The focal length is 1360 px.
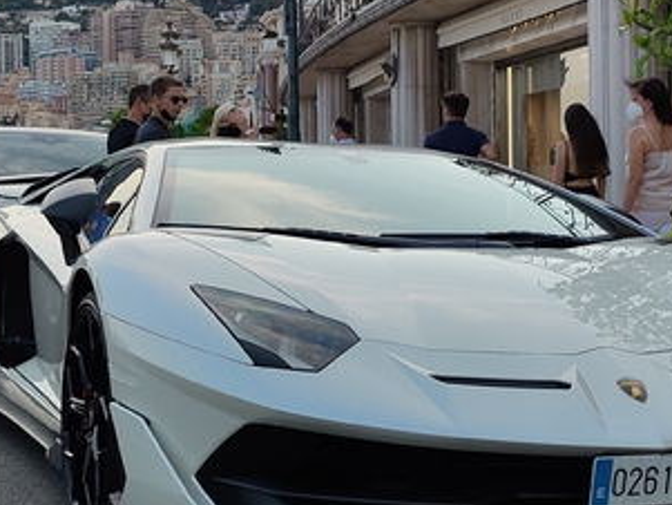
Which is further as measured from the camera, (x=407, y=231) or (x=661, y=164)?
(x=661, y=164)

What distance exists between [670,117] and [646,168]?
33cm

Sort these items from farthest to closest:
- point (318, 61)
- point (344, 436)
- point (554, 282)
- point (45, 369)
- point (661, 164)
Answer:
point (318, 61)
point (661, 164)
point (45, 369)
point (554, 282)
point (344, 436)

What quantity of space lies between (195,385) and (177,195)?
1.22 metres

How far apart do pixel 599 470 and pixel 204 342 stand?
1022 millimetres

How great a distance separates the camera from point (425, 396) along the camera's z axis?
319cm

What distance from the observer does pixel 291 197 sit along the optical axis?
445 centimetres

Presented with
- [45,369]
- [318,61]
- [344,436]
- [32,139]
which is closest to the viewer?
[344,436]

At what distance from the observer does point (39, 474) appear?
5.08 m

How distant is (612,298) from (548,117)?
14.3m

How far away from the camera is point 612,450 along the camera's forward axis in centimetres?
313

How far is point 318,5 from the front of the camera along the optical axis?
26.0 metres

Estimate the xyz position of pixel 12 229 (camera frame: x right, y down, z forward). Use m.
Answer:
(-1.32, -0.10, 5.65)

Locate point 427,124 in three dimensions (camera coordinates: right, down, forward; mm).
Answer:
(1355, -1898, 20067)

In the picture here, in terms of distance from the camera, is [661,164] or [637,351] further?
[661,164]

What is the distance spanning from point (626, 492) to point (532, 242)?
134 centimetres

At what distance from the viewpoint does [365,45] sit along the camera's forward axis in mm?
23716

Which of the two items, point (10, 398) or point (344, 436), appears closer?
point (344, 436)

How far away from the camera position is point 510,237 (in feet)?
14.3

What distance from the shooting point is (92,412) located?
3970 millimetres

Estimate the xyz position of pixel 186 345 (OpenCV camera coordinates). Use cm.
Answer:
(-37, 23, 345)

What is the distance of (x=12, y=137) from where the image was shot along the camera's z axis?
1117cm

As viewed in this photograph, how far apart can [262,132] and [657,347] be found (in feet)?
110
